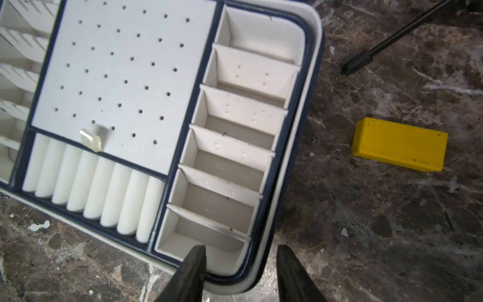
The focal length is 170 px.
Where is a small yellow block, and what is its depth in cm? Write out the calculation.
Pixel: (411, 147)
Edge pixels: (396, 164), (403, 124)
Apparent size = √((403 - 396)² + (164 - 124)²) = 41 px
Real size ≈ 3.0 cm
Depth = focal length · real size / apparent size = 170 · 3.0 / 41 = 12.4 cm
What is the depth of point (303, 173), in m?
0.155
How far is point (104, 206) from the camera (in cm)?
12.1
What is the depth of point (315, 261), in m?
0.147
